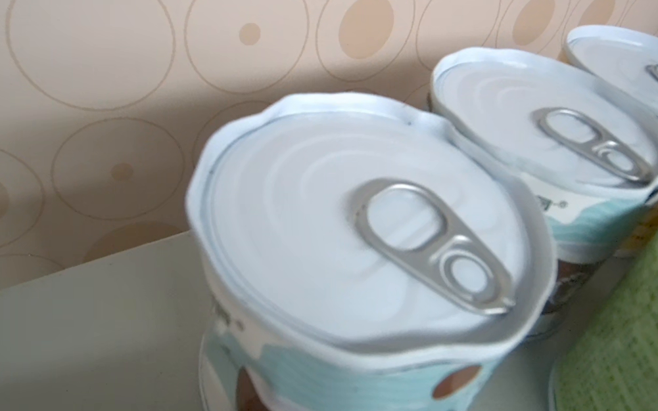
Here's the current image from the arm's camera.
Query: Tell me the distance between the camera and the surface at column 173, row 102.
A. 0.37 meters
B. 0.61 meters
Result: A
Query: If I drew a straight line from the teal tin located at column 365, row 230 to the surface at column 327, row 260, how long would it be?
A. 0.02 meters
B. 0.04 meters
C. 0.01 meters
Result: C
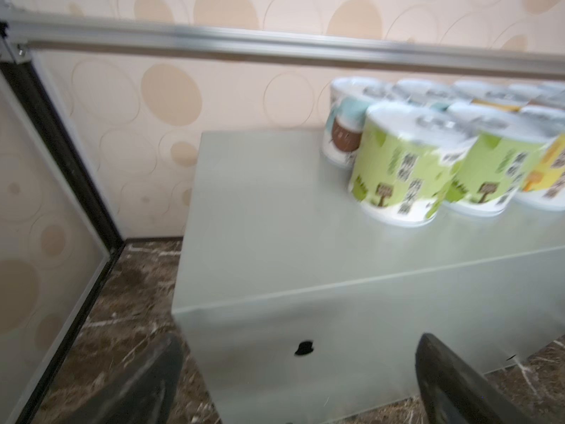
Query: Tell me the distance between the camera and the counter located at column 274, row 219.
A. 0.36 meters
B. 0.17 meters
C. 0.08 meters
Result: B
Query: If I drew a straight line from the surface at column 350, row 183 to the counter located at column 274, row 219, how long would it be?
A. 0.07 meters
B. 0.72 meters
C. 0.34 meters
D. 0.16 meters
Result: A
